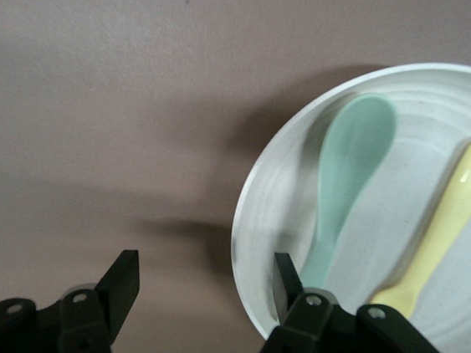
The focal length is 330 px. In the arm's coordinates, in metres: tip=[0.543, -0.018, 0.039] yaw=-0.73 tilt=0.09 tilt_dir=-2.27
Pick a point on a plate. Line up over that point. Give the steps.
Plate: pixel (442, 99)
Spot straight below the gripper: (209, 241)
Error right in the image ≈ 0.136 m
Error up in the image ≈ 0.086 m
Image right, in the arm's axes = (cos(yaw), sin(yaw)) = (cos(-0.73), sin(-0.73)) = (0.745, -0.667)
Image up, in the arm's axes = (-sin(yaw), cos(yaw)) = (0.667, 0.745)
Move = error right × image right + error up × image up = 0.136 × (0.745, -0.667) + 0.086 × (0.667, 0.745) = (0.159, -0.027) m
Goal = tip + move = (0.543, -0.018) + (0.159, -0.027) = (0.702, -0.045) m
Distance to move = √(0.159² + (-0.027)²) = 0.161 m
Lined up before the move (within 0.02 m)? 0.161 ≥ 0.02, so no
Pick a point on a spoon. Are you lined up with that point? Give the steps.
Spoon: pixel (358, 140)
Spot straight below the gripper: (209, 241)
Error right in the image ≈ 0.086 m
Error up in the image ≈ 0.065 m
Image right, in the arm's axes = (cos(yaw), sin(yaw)) = (cos(-0.73), sin(-0.73)) = (0.745, -0.667)
Image up, in the arm's axes = (-sin(yaw), cos(yaw)) = (0.667, 0.745)
Move = error right × image right + error up × image up = 0.086 × (0.745, -0.667) + 0.065 × (0.667, 0.745) = (0.107, -0.009) m
Goal = tip + move = (0.543, -0.018) + (0.107, -0.009) = (0.650, -0.027) m
Distance to move = √(0.107² + (-0.009)²) = 0.107 m
Lined up (within 0.02 m)? 0.107 ≥ 0.02, so no
